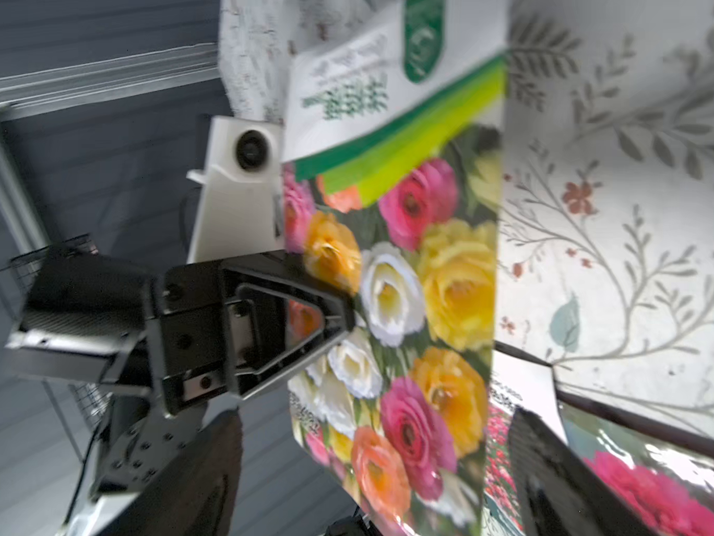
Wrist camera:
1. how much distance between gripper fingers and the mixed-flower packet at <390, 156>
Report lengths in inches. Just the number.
2.9
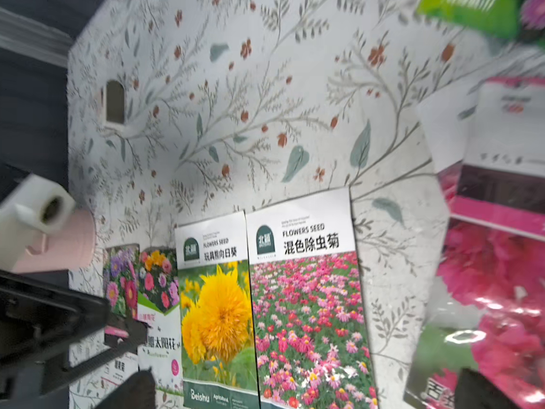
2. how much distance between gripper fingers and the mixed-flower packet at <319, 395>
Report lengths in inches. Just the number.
6.4
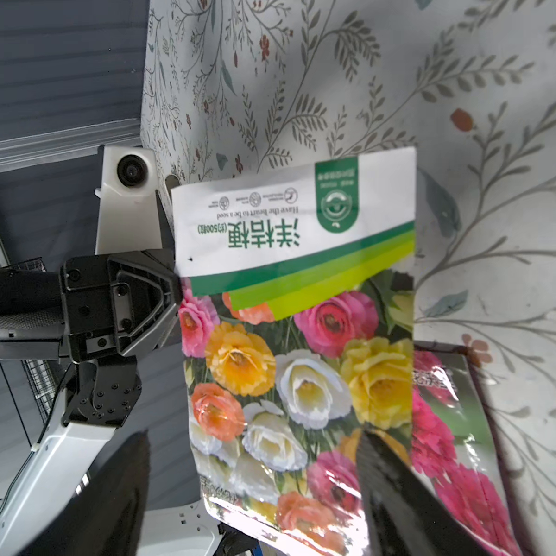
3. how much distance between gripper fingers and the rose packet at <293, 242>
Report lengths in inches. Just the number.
2.7
